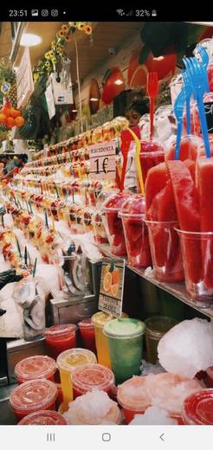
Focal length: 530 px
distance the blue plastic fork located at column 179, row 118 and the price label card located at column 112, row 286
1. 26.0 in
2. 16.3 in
2. 16.3 in
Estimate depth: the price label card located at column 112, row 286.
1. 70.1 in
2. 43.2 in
2. 43.2 in
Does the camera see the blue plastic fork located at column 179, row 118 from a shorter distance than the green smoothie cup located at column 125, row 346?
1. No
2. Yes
2. Yes
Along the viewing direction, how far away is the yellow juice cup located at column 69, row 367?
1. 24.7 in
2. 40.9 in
2. 40.9 in
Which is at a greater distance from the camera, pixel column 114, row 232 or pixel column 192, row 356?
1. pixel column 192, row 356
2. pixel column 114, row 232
2. pixel column 114, row 232
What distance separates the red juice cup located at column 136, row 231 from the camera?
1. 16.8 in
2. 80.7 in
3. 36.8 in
3. 36.8 in
